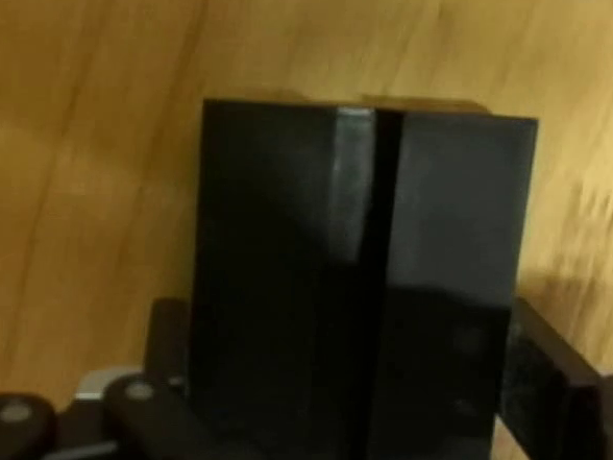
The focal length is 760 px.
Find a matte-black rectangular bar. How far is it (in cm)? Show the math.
Position in the image: (466, 151)
Opposite edges: (383, 301), (508, 317)
Size in pixels = sqrt((508 - 383)^2 + (317 - 301)^2) = 126 px
Physical size: about 2.6 cm
Distance from the camera = focal length * physical size / size in pixels = 760 * 2.6 / 126 = 15.7 cm
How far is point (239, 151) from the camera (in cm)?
15.0
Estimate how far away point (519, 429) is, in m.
0.147
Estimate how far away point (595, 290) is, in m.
0.172
